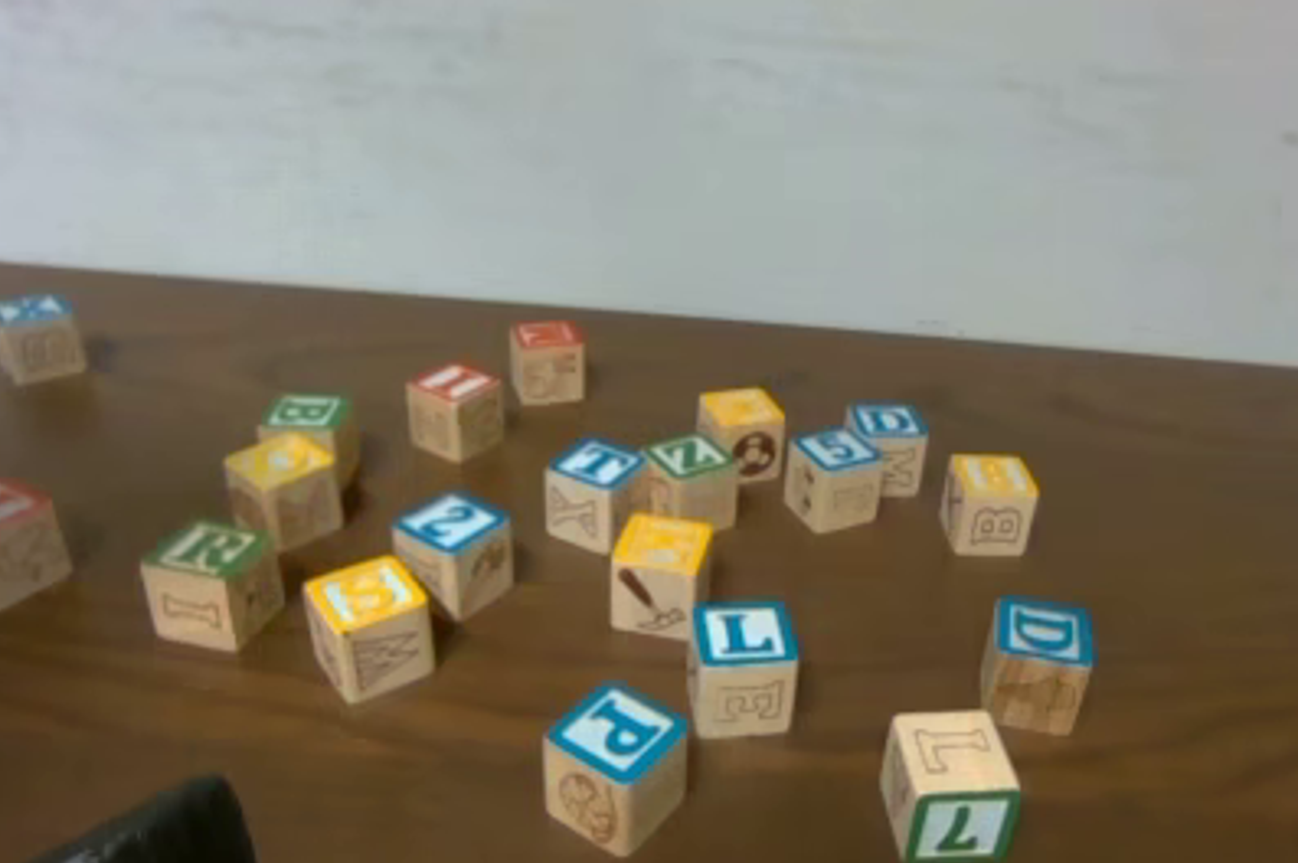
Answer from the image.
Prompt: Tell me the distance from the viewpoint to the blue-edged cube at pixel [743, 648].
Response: approx. 32.3 centimeters

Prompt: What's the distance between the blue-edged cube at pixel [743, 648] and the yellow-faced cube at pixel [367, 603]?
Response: approx. 11.8 centimeters

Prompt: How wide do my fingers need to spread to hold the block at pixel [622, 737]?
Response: approx. 4.3 centimeters

